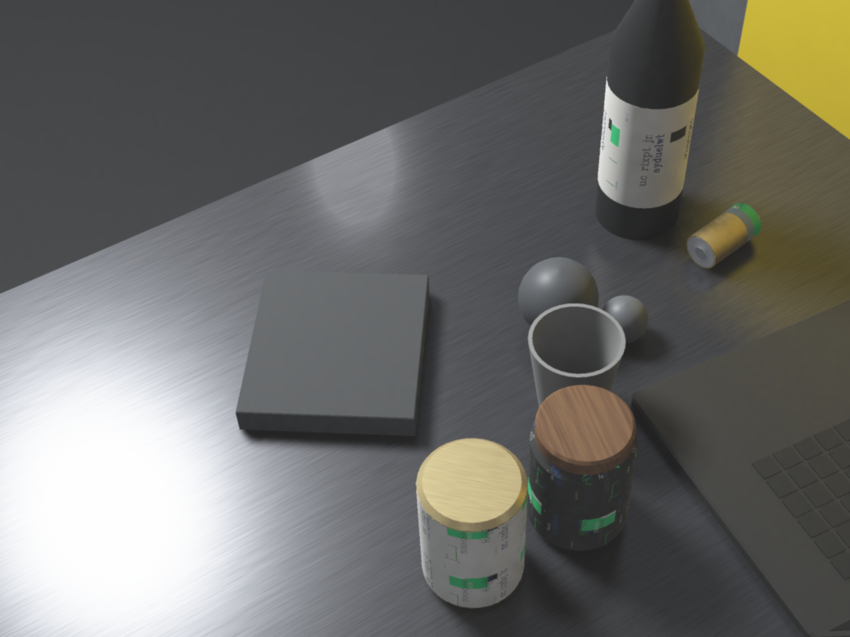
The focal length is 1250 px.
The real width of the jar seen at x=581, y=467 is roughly 7.2 centimetres.
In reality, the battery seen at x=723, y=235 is 3.2 centimetres wide.
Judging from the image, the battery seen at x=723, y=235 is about 7.0 centimetres long.
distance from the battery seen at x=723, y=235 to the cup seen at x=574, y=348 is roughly 19.1 centimetres
